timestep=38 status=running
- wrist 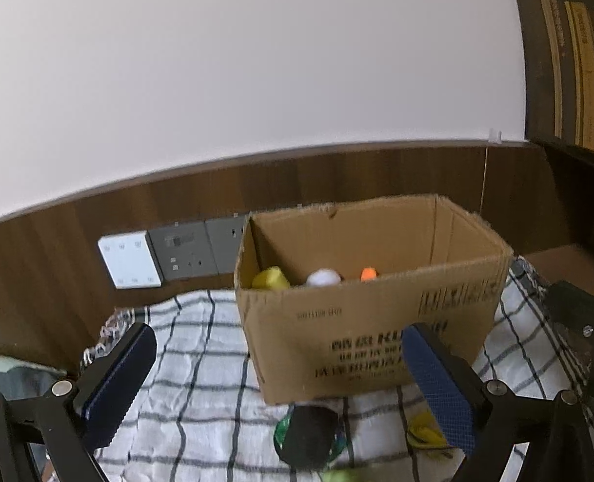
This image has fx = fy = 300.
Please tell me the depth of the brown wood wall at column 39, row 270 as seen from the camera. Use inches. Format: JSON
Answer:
{"result_in": 15.8}
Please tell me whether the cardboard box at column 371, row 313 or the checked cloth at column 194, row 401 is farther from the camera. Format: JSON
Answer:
{"result": "checked cloth"}
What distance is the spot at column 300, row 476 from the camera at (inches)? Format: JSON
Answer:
{"result_in": 7.9}
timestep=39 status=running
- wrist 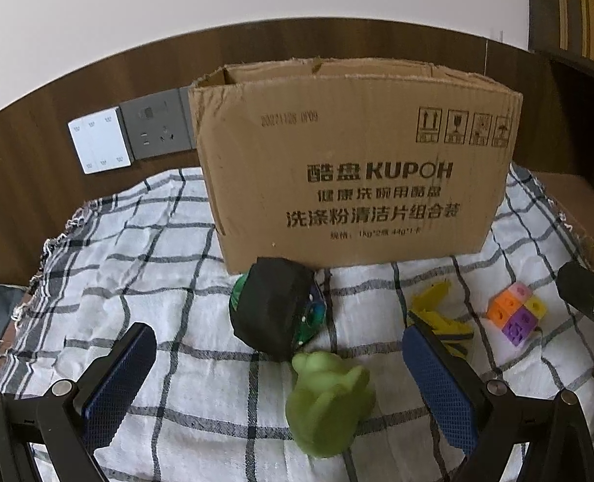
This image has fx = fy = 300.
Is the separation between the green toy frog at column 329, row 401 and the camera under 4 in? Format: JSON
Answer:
{"result": false}
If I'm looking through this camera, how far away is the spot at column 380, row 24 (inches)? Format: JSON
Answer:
{"result_in": 10.9}
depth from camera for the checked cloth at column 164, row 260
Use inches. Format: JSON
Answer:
{"result_in": 10.1}
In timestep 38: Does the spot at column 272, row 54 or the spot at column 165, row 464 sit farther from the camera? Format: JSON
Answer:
{"result": "spot at column 272, row 54"}
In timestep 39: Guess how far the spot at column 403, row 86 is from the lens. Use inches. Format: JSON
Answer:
{"result_in": 5.9}
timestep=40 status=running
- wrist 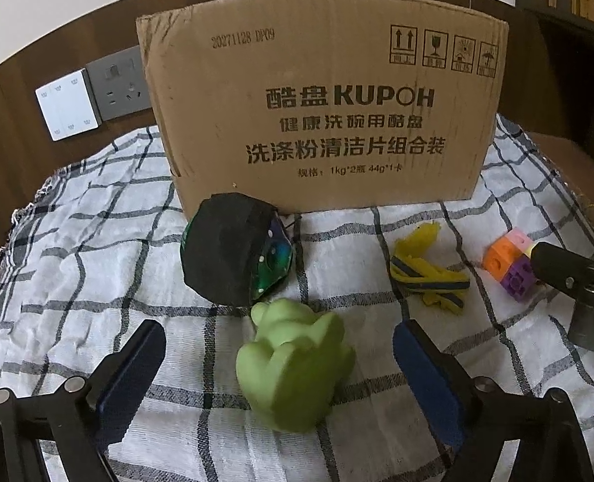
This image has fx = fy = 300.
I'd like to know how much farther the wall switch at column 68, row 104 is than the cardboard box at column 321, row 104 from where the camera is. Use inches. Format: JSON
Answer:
{"result_in": 4.6}
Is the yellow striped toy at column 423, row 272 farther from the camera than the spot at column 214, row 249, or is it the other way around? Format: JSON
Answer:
{"result": "yellow striped toy at column 423, row 272"}
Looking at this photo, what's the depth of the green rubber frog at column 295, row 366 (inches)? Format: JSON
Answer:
{"result_in": 3.9}
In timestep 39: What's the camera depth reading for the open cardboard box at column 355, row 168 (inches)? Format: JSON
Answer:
{"result_in": 7.2}
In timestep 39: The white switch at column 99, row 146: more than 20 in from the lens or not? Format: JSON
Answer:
{"result": false}
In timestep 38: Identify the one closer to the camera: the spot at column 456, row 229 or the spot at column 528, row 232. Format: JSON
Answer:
{"result": "spot at column 456, row 229"}
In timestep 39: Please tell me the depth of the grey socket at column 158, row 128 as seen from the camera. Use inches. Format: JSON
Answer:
{"result_in": 13.2}
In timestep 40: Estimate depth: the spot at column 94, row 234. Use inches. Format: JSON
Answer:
{"result_in": 8.0}
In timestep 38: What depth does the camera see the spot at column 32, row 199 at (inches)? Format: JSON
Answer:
{"result_in": 14.8}
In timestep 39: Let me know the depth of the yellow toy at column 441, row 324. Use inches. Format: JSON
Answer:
{"result_in": 7.3}
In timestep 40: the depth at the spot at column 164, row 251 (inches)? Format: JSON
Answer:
{"result_in": 7.3}
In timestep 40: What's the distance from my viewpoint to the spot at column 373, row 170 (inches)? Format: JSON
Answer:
{"result_in": 7.6}
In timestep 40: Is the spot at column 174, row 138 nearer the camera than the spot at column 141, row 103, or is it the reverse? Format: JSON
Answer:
{"result": "spot at column 174, row 138"}
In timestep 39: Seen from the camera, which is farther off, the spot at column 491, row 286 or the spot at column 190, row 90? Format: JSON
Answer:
{"result": "spot at column 491, row 286"}
